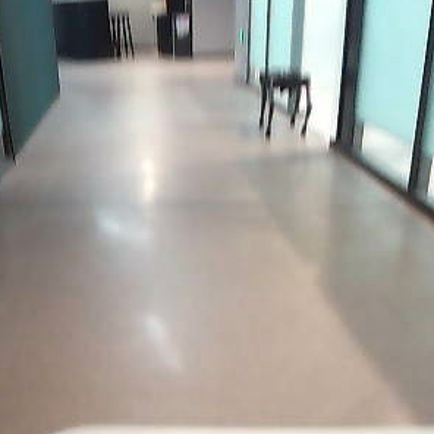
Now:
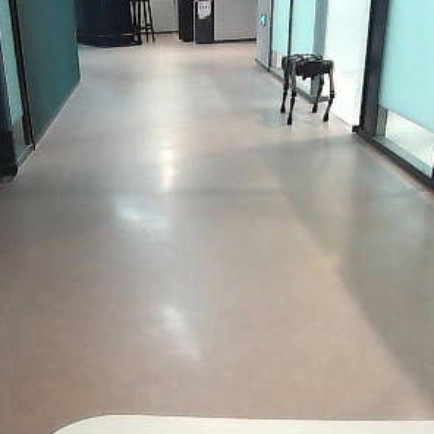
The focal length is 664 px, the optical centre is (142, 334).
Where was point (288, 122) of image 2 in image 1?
[266, 135]
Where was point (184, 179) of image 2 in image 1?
[164, 191]
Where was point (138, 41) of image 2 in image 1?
[117, 57]
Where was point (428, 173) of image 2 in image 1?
[404, 185]
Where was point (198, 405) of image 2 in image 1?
[180, 415]
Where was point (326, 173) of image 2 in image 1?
[304, 185]
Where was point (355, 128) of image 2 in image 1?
[332, 140]
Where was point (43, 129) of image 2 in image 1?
[22, 143]
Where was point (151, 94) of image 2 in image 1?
[131, 107]
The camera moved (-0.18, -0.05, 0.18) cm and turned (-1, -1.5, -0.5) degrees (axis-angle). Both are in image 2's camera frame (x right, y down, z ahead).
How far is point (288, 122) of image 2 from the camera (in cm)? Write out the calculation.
Match in image 1: (266, 135)
Lens distortion: small
With the camera's turn undone = (266, 135) rotated by (1, 1.5, 0.5) degrees = (287, 122)
Disparity in x = 287 - 288 = -1 px, too small to triangulate
Depth by eye ≈ 497.6 cm
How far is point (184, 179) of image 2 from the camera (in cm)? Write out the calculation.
Match in image 1: (164, 191)
Lens distortion: small
With the camera's turn undone = (164, 191) rotated by (1, 1.5, 0.5) degrees = (183, 179)
Disparity in x = 183 - 184 = -1 px, too small to triangulate
Depth by eye ≈ 376.8 cm
